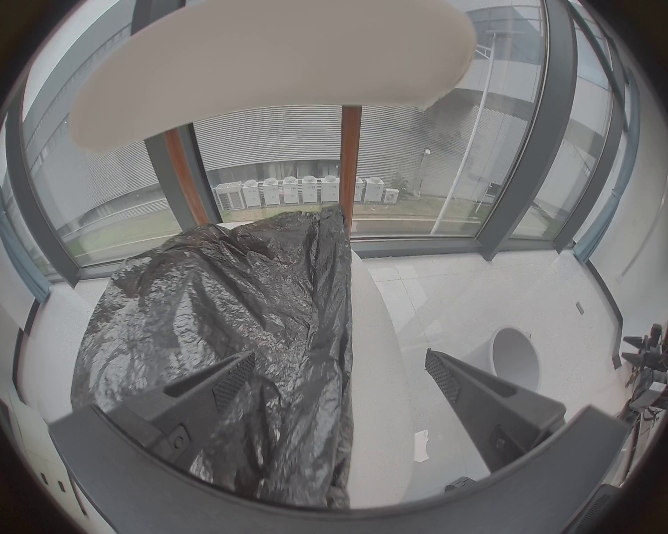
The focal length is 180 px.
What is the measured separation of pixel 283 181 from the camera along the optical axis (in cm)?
60.7

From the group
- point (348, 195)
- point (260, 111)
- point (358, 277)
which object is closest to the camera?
point (358, 277)

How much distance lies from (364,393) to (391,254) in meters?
0.789

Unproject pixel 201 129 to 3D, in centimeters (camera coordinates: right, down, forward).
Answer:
(-42.0, -44.0, 39.9)

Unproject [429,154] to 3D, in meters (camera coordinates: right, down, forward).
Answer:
(0.372, -0.447, 0.583)

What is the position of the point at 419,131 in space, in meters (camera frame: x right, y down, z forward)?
(0.304, -0.492, 0.513)

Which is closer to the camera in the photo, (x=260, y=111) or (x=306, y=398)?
(x=306, y=398)

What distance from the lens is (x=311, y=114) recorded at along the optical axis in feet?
1.479

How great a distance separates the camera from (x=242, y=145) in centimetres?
48.0

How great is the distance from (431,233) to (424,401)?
815mm

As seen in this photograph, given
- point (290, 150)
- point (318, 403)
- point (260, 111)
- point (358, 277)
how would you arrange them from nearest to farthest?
1. point (318, 403)
2. point (358, 277)
3. point (260, 111)
4. point (290, 150)

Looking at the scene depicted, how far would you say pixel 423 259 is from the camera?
87.6cm

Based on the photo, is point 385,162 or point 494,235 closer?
point 385,162

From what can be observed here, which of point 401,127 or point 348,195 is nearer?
point 348,195

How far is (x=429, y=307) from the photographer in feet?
2.252

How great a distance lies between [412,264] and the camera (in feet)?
2.776

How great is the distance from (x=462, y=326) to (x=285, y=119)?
3.254 feet

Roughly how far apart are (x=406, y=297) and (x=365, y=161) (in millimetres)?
556

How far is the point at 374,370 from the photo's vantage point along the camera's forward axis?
0.142 meters

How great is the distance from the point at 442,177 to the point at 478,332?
681 mm

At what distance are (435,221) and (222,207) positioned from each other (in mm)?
1001

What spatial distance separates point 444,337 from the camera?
600 mm

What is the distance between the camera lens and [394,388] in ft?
0.447
